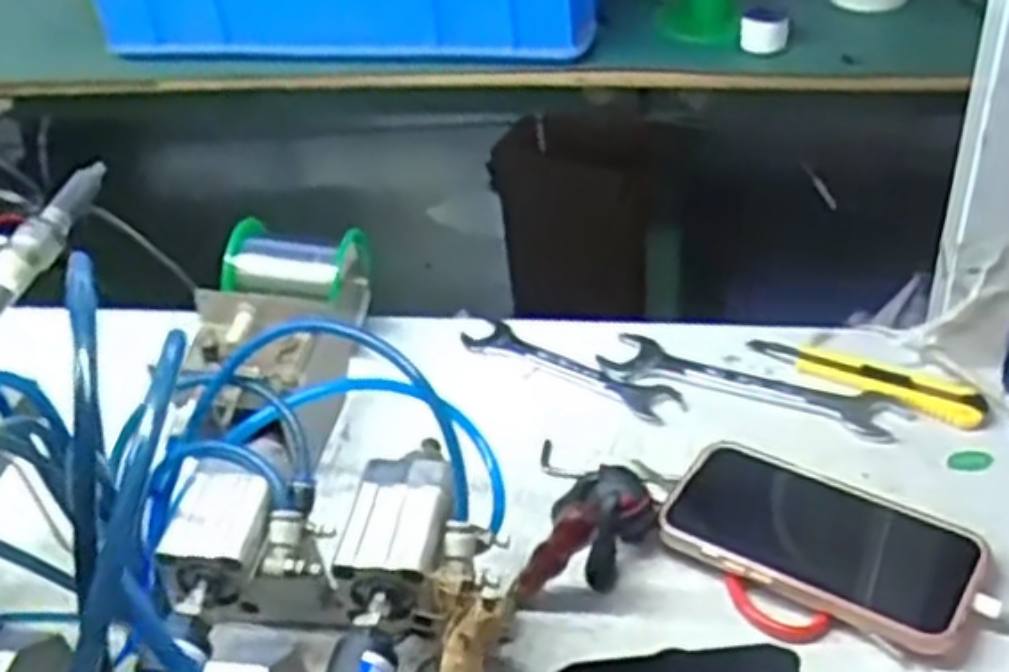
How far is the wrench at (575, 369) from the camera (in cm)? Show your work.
Edge pixels: (487, 333), (683, 410)
Real size across the line of sight ≈ 13.0 cm
Apparent size = √((683 − 487)² + (410 − 333)²) = 211 px
Focal length ≈ 1090 px
Distance from the camera = focal length × real size / apparent size = 1090 × 13.0 / 211 = 67.2 cm
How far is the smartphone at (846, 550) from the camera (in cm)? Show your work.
Edge pixels: (673, 489), (971, 609)
Real size across the line of sight ≈ 16.0 cm
Apparent size = √((971 − 673)² + (609 − 489)²) = 321 px
Distance from the camera = focal length × real size / apparent size = 1090 × 16.0 / 321 = 54.3 cm
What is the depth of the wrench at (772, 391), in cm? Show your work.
Edge pixels: (595, 360), (894, 435)
Real size across the line of sight ≈ 18.1 cm
Apparent size = √((894 − 595)² + (435 − 360)²) = 308 px
Distance from the camera = focal length × real size / apparent size = 1090 × 18.1 / 308 = 64.1 cm
